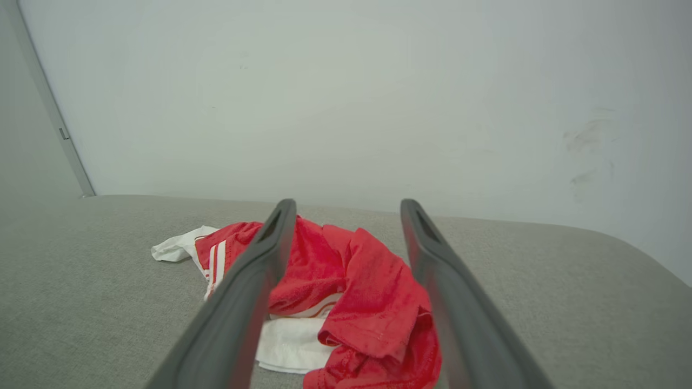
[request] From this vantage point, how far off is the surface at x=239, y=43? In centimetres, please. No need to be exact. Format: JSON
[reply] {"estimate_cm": 59}
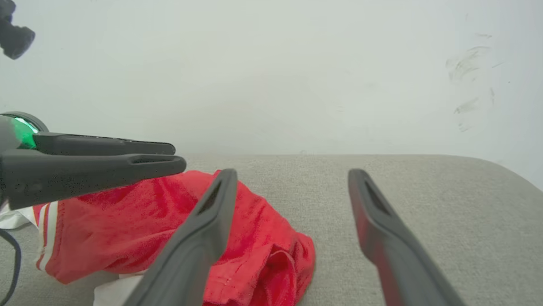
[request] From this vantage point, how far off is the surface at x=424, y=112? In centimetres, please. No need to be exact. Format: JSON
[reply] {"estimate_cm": 59}
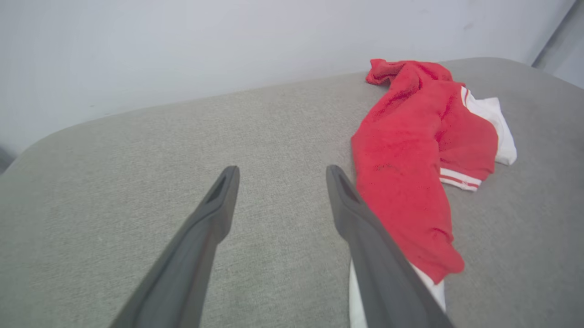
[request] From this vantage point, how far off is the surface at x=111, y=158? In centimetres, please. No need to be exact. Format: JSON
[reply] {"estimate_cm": 29}
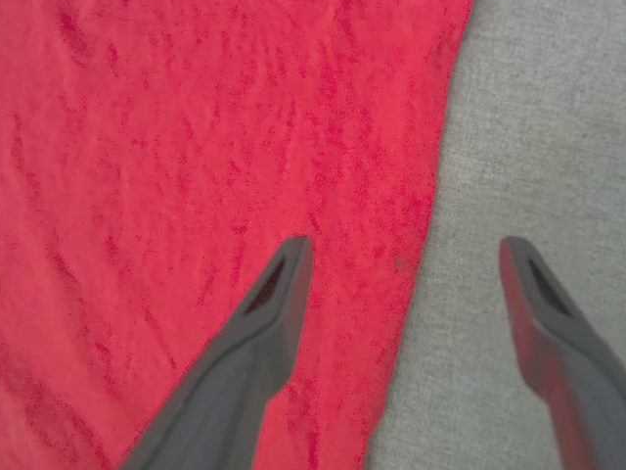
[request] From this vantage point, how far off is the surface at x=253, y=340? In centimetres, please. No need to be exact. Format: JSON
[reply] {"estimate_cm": 8}
